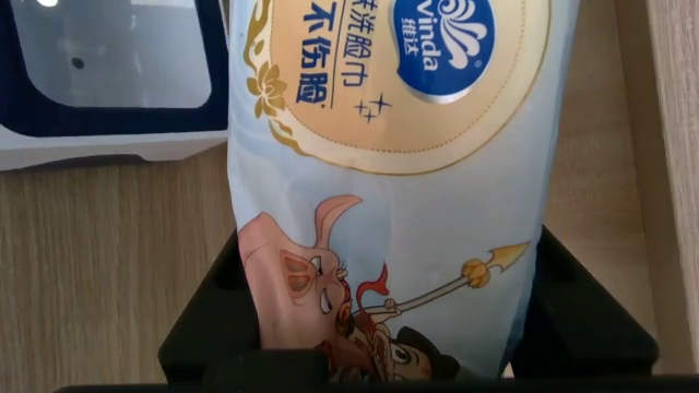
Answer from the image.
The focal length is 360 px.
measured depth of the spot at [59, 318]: 6.8 inches
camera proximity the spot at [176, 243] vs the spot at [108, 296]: the spot at [108, 296]
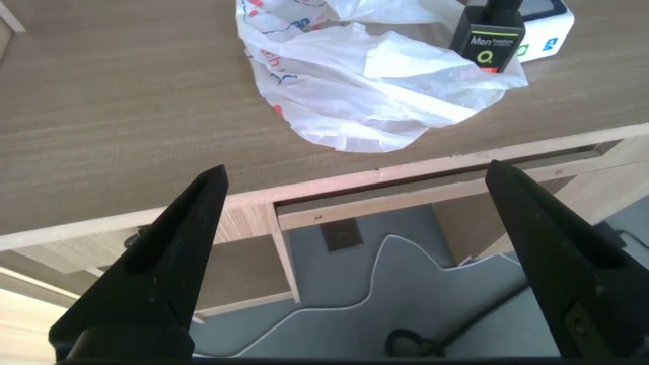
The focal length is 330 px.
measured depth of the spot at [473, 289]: 40.5 inches
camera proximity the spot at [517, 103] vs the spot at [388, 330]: the spot at [517, 103]
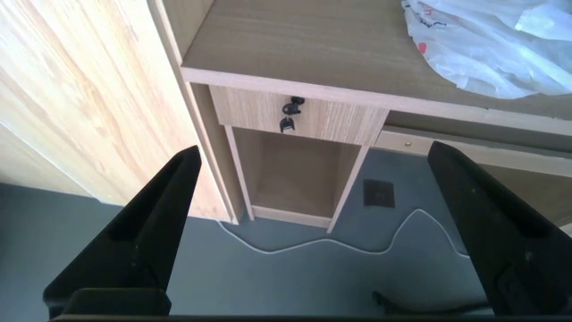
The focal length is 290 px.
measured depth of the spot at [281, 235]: 40.9 inches
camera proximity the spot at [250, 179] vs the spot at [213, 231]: the spot at [250, 179]
